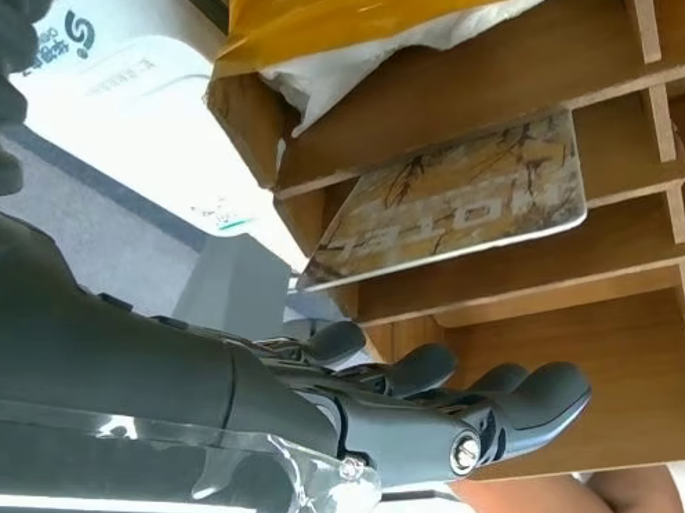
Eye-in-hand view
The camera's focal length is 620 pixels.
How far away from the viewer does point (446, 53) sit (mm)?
Depth: 170 mm.
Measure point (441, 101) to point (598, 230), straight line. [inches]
About 2.4 in apart.
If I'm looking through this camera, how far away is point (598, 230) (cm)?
Around 17.4 cm.
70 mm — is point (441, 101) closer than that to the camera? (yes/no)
no
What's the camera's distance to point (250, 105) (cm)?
18.1 cm.
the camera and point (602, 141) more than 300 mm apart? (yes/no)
no
